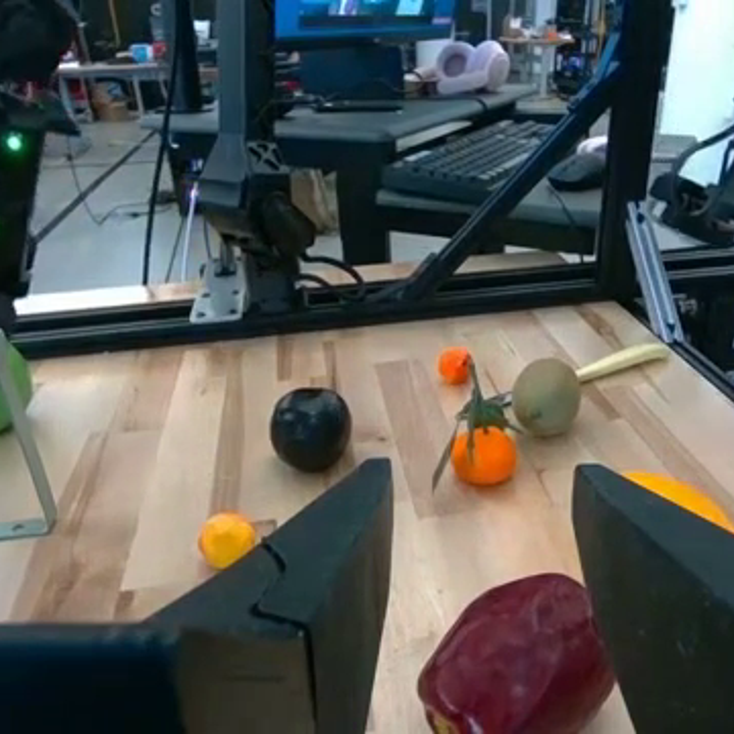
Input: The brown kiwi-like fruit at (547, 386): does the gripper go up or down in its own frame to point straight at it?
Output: down
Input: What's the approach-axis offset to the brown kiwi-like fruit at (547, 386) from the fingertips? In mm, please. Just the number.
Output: 355
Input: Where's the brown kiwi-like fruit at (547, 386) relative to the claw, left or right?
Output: right
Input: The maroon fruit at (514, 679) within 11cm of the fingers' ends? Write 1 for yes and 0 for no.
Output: 0
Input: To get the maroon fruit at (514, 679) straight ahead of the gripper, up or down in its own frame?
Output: down
